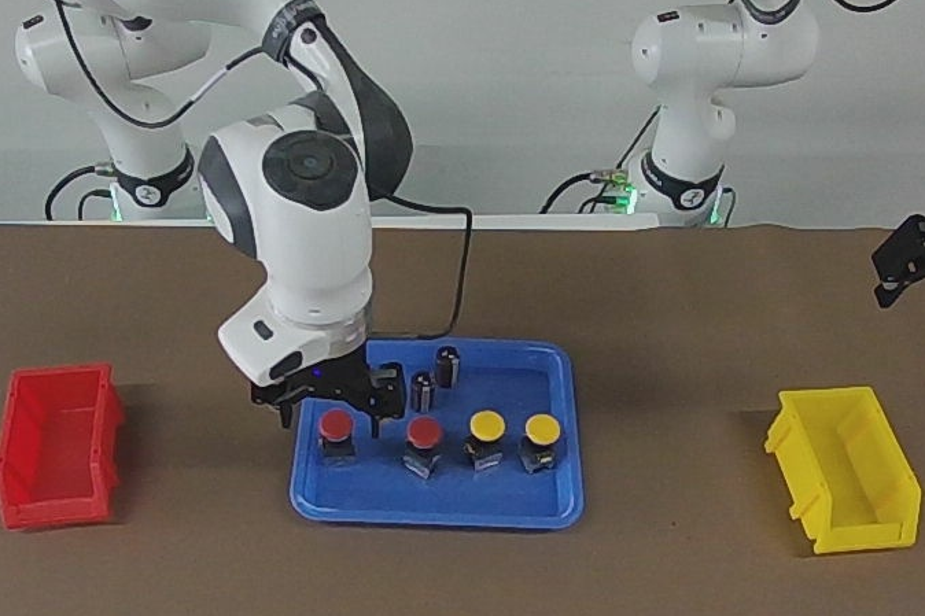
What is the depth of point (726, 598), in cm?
91.8
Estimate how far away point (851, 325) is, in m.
1.145
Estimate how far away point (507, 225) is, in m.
1.245
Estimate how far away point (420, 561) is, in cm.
93.8
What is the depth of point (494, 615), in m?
0.903
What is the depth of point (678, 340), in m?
1.124
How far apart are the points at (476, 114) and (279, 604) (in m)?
1.282
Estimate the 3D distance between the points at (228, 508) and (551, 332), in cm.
48.1
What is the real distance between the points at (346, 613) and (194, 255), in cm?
58.0
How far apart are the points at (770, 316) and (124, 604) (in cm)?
89.5
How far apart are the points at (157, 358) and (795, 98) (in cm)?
150.3
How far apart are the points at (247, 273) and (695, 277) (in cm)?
63.0
